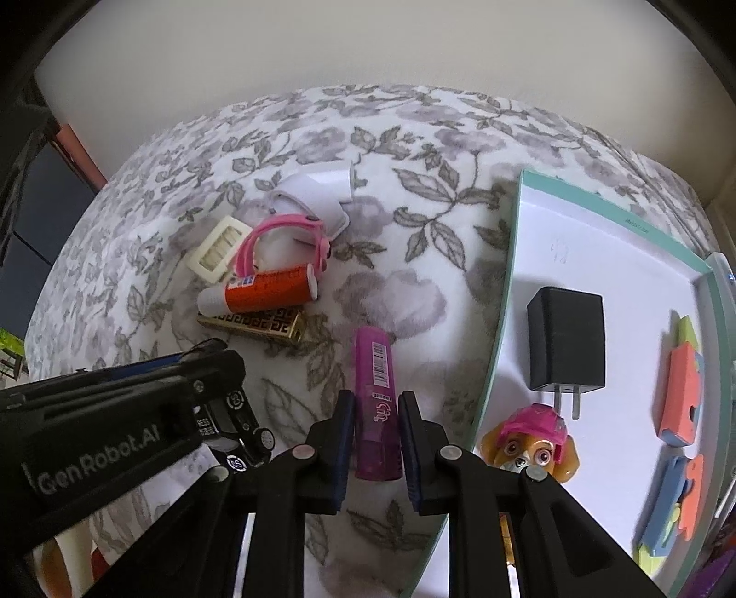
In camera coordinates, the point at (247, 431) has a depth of 11.3 centimeters.
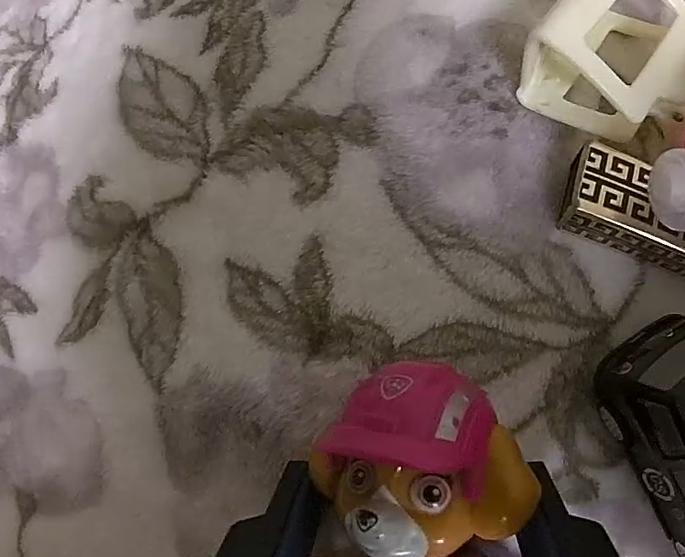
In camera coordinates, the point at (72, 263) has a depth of 14.3 centimeters.
